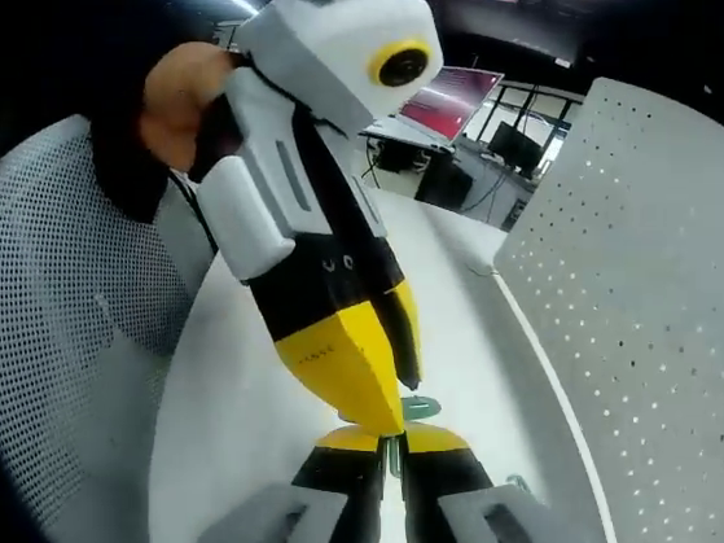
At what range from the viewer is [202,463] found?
11.2 cm

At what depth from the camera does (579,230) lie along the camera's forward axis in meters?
0.251

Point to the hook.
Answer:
(518, 484)

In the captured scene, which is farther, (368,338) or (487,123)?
(487,123)

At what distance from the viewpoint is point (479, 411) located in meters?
0.199

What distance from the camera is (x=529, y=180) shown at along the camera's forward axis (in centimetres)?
214.5

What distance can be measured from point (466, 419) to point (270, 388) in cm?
15.7

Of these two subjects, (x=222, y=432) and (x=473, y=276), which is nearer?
(x=222, y=432)

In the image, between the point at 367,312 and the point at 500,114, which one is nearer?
the point at 367,312

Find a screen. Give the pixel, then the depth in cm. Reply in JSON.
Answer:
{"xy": [444, 104], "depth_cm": 62.0}

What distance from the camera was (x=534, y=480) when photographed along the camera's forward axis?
0.147 meters

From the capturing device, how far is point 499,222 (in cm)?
208.2

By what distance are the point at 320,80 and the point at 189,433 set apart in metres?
0.196

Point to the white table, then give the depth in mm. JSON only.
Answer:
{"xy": [237, 402], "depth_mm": 153}

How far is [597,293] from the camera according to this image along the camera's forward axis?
214mm

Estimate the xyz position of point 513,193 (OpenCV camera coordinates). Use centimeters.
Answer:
(121.2, -65.9, 192.6)

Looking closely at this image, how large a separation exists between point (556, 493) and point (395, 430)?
223mm

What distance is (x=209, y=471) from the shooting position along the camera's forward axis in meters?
0.110

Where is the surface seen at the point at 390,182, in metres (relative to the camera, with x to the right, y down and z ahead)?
(0.346, -1.142, 3.351)

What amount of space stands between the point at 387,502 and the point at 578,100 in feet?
15.648

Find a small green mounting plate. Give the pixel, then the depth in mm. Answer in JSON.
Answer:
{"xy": [418, 406], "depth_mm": 110}
